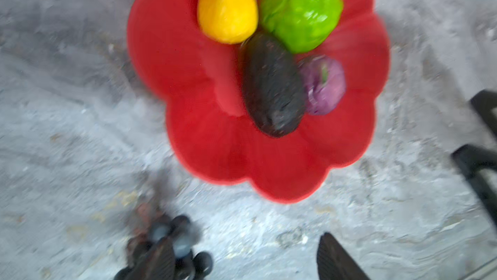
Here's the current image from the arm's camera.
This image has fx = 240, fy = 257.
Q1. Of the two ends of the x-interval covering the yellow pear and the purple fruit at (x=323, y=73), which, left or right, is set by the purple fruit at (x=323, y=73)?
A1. Right

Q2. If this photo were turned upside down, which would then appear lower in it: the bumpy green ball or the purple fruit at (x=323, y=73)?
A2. The bumpy green ball

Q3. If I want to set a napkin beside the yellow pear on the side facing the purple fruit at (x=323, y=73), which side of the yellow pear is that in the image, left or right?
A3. Right

